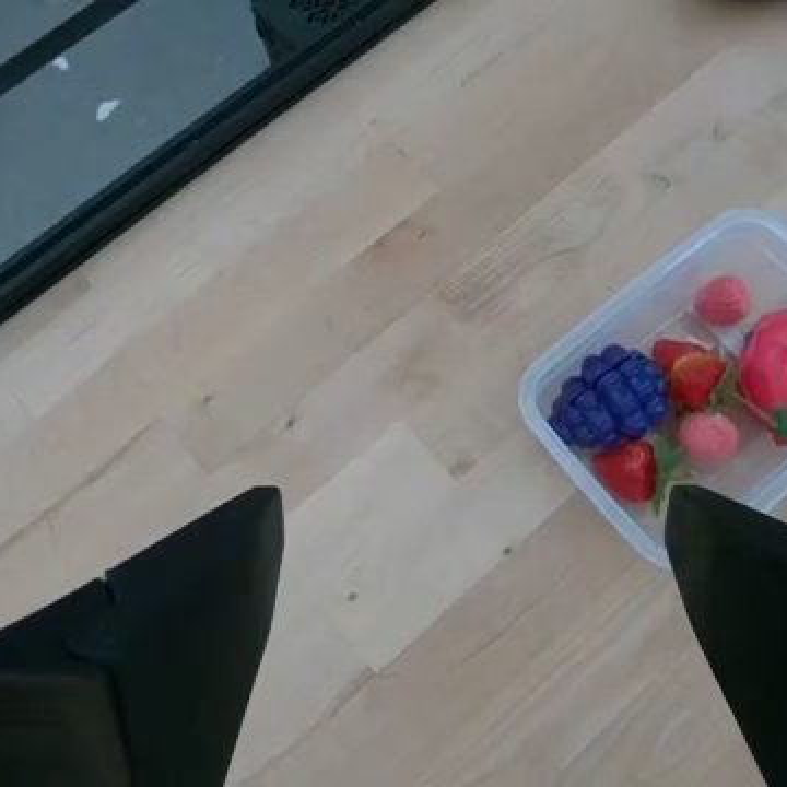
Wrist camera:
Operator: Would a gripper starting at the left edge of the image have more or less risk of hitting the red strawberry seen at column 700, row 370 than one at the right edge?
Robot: less
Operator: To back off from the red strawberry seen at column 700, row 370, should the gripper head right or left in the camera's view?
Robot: left
